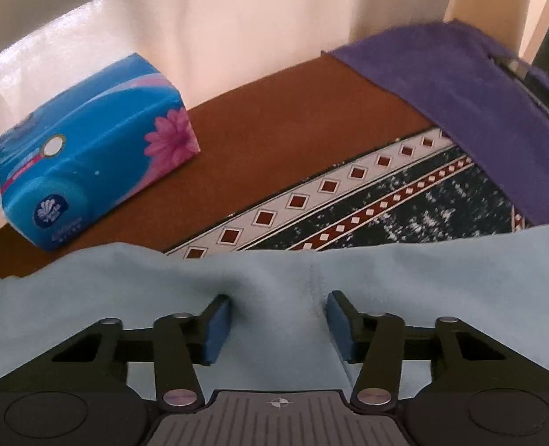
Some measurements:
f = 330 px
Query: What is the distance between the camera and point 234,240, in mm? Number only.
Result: 185
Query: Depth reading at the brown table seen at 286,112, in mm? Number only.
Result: 245
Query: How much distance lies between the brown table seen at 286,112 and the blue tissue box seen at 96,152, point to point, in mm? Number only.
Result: 142
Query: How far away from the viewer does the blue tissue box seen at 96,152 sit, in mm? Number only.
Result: 168
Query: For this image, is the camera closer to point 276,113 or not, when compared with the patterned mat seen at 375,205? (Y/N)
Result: N
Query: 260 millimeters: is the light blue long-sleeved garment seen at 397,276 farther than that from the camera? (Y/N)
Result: N
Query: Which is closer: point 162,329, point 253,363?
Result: point 162,329
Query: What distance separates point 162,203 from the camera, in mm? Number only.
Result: 201
